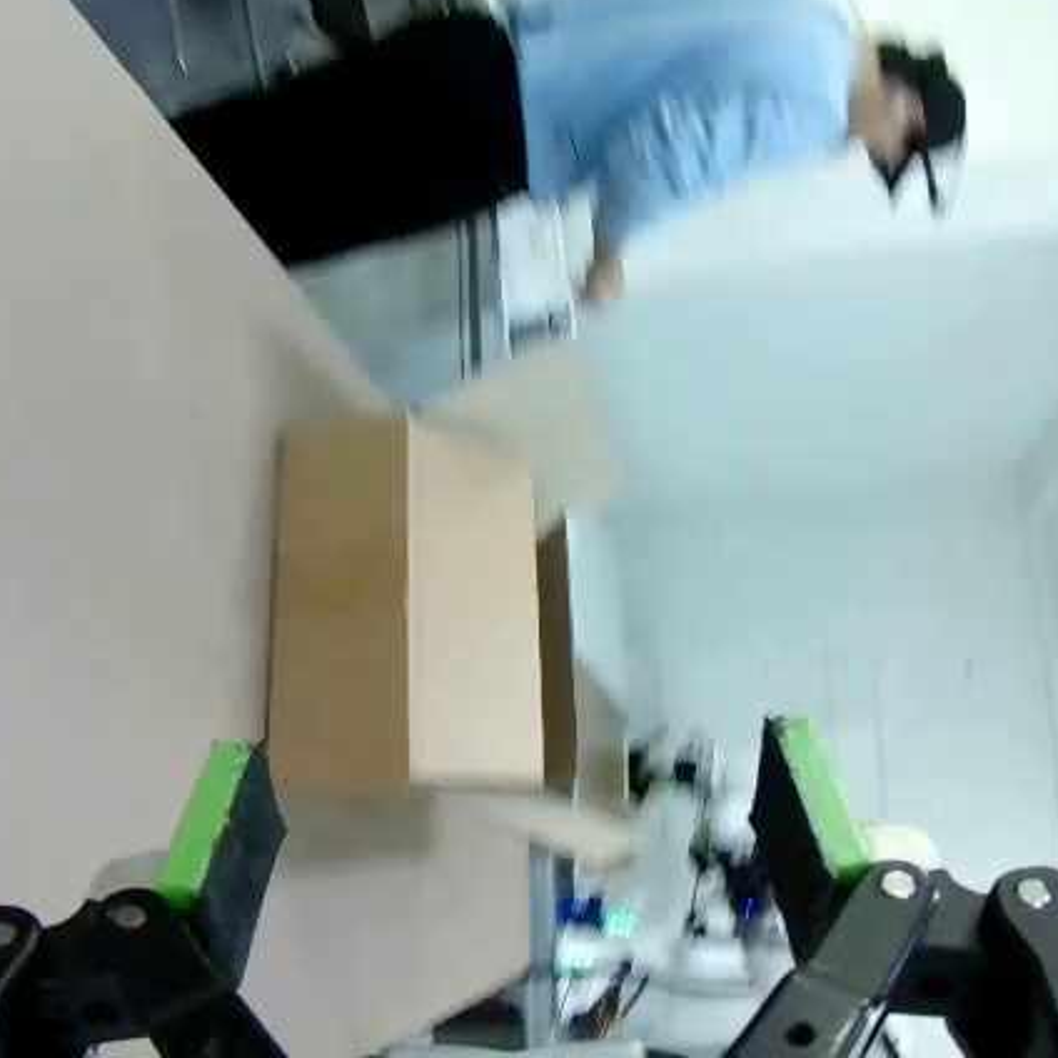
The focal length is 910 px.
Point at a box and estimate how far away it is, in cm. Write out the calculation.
Position in the image: (417, 610)
Edges: (437, 786), (452, 397)
Span in pixels = sqrt((452 - 437)^2 + (786 - 397)^2) = 389 px
Real span: about 27.7 cm
Depth = focal length * real span / span in pixels = 910 * 27.7 / 389 = 64.8 cm
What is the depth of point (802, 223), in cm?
207.4
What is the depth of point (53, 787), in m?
0.373
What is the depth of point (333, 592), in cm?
60.6
